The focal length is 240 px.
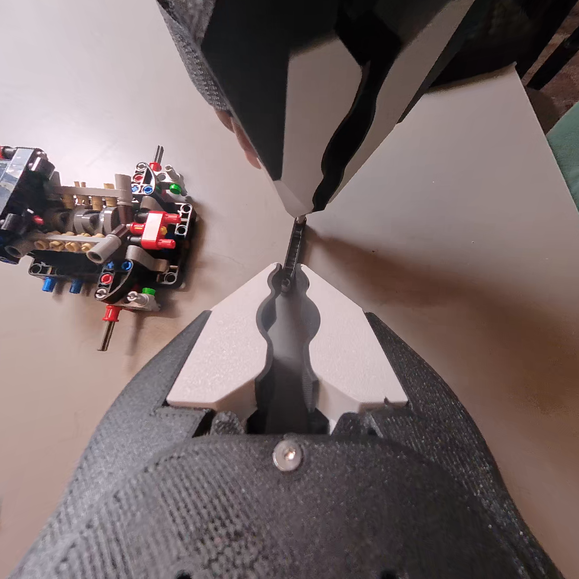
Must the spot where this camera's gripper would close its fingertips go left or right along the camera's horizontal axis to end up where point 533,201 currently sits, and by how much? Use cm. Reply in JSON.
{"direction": "right", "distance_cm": 18.5}

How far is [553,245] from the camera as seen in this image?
0.173m

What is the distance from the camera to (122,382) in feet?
0.443

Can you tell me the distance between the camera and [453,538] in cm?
4.0

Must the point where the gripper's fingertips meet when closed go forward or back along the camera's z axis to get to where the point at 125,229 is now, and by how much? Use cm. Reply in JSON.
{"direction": "back", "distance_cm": 2.1}

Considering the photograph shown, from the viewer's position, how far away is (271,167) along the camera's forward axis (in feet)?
0.262

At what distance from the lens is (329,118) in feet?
0.243

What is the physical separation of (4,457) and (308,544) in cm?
17.3

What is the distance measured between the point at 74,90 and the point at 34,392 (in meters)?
0.230

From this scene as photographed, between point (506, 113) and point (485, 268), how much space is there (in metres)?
0.155

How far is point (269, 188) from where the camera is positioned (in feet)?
0.582

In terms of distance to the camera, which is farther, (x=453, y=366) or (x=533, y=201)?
(x=533, y=201)

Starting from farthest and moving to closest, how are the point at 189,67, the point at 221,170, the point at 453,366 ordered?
the point at 221,170, the point at 453,366, the point at 189,67

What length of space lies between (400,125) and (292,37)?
199mm

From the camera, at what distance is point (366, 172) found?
0.186 metres

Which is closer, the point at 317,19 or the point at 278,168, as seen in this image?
the point at 317,19

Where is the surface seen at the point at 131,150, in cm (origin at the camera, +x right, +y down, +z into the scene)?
(-11.9, -10.4, 18.3)

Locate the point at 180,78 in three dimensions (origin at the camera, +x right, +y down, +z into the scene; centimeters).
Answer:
(-9.3, -18.0, 20.7)

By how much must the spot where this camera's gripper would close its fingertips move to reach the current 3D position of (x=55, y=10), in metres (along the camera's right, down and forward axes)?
(-0.218, -0.246, 0.073)

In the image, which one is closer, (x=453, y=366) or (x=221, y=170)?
(x=453, y=366)

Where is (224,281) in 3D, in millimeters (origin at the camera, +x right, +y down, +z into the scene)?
(-42, -5, 155)

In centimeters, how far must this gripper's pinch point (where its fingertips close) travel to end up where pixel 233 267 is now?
3.7

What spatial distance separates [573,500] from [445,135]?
248 millimetres

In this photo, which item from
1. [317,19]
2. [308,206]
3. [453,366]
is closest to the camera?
[317,19]

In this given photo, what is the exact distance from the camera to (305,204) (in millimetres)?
116

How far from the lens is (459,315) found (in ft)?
0.508

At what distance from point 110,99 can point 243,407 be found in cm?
26.3
